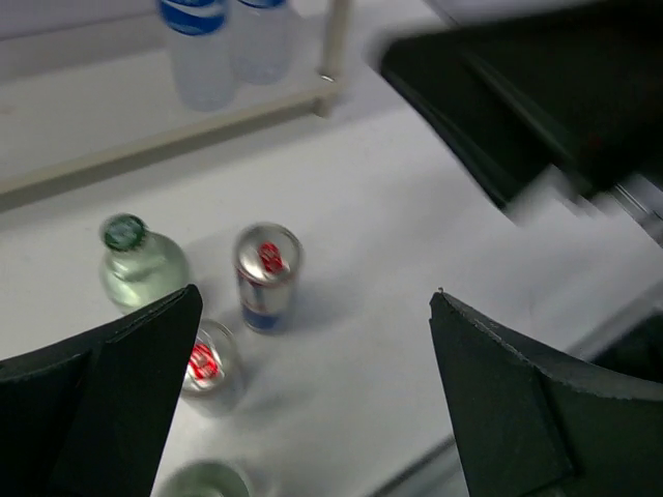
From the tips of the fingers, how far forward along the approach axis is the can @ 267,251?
The can @ 267,251 is 11.4 cm ahead.

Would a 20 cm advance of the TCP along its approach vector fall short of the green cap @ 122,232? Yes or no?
no

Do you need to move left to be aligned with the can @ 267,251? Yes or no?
yes

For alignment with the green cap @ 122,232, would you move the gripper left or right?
Left!

